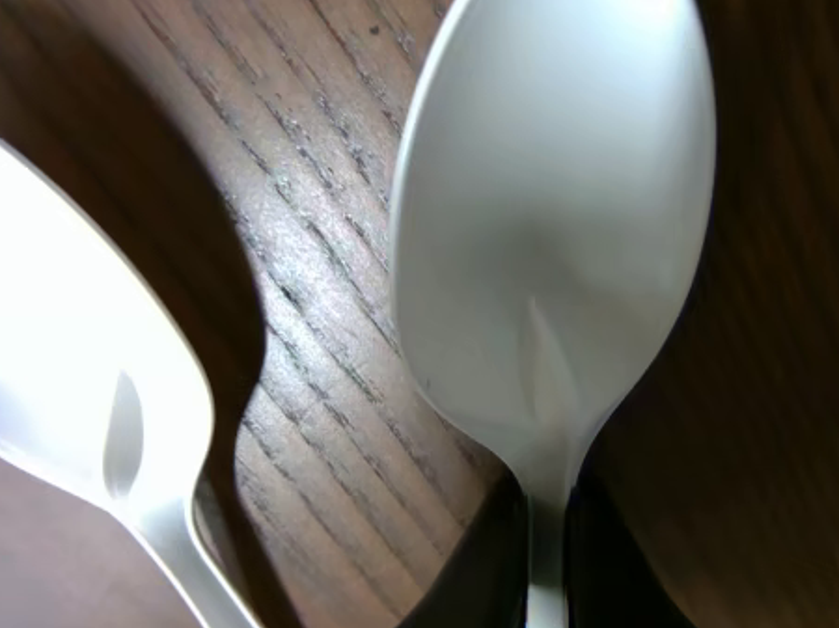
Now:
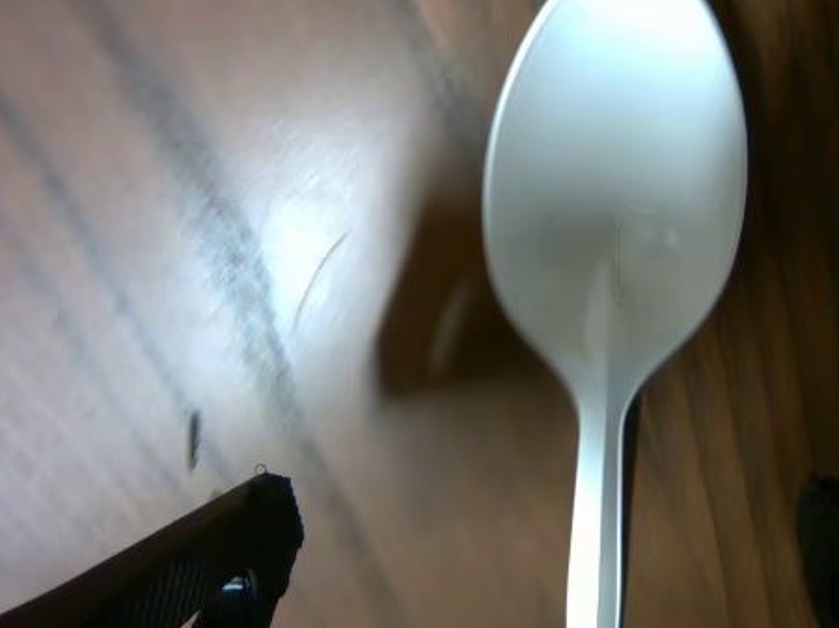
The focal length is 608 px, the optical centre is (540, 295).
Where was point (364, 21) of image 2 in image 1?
out of view
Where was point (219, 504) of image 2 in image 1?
on the gripper
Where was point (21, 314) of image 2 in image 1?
out of view
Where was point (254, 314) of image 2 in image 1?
out of view
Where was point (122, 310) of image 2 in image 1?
out of view
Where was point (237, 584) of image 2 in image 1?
on the gripper
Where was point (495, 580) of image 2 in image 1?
out of view
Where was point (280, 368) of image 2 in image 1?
out of view
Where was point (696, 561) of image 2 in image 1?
out of view
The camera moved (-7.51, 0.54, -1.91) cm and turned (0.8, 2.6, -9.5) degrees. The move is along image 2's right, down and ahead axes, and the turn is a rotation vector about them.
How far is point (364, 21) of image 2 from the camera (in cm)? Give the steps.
Same point in image 1: out of view, so can't triangulate
Depth ≈ 8.9 cm
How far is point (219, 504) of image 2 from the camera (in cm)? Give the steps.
Same point in image 1: it moves with the camera, so can't triangulate
Depth ≈ 8.0 cm
